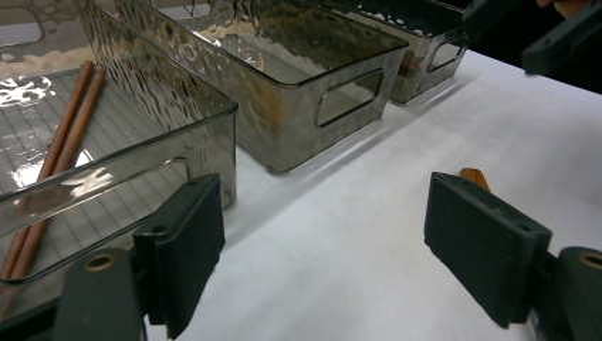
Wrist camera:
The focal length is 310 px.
**distance camera the spot at pixel (352, 97)**
About 338 mm.

**For the spot at pixel (198, 16) and the spot at pixel (528, 132), which is farther from the camera?**
The spot at pixel (198, 16).

**Which of the spot at pixel (61, 57) and the spot at pixel (61, 139) is the camera farther from?**
The spot at pixel (61, 57).

**Looking at this photo, what's the depth of the spot at pixel (73, 47)?**
About 308 mm.

**depth of the spot at pixel (332, 134)**
About 258 mm.

